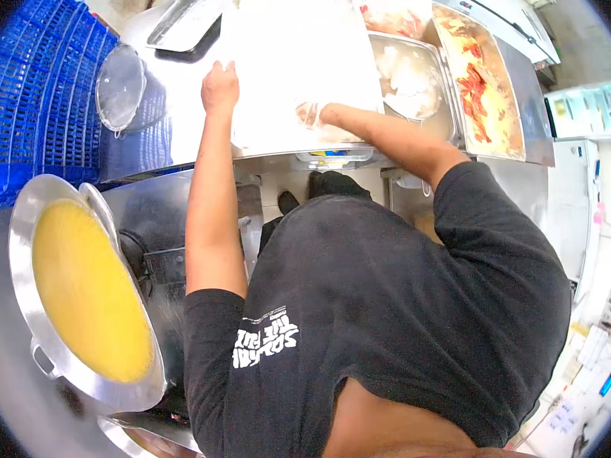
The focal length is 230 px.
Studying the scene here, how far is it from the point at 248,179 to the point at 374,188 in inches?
32.02

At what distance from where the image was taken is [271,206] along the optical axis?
1347mm

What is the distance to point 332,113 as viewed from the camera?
0.382 meters

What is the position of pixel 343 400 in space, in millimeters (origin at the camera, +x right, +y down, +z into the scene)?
(31, 141, 152)

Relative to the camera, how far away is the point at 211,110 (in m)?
0.339

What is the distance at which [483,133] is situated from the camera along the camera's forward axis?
54.3 cm

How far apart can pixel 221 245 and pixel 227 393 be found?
17.8 cm

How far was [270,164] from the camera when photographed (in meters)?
1.434

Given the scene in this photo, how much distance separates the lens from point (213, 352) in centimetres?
19.7

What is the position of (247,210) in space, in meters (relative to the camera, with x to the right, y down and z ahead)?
(-0.330, -0.106, 1.308)

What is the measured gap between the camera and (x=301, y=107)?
0.438 meters

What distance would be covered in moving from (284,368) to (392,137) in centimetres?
33.5

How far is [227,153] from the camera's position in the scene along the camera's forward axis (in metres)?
0.334

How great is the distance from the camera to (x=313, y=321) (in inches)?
8.36

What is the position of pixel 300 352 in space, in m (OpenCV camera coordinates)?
(-0.004, 0.111, 0.189)
